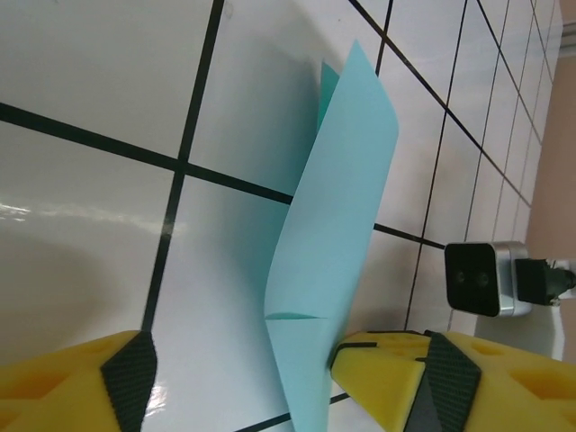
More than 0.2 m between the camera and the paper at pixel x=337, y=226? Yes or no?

No.

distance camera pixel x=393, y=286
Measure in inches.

9.3 in.

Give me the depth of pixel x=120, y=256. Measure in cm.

10.4 cm.

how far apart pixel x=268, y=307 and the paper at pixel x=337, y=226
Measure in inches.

1.9 in.

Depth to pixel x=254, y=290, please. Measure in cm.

14.5 cm.

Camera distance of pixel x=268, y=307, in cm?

13.4 cm.

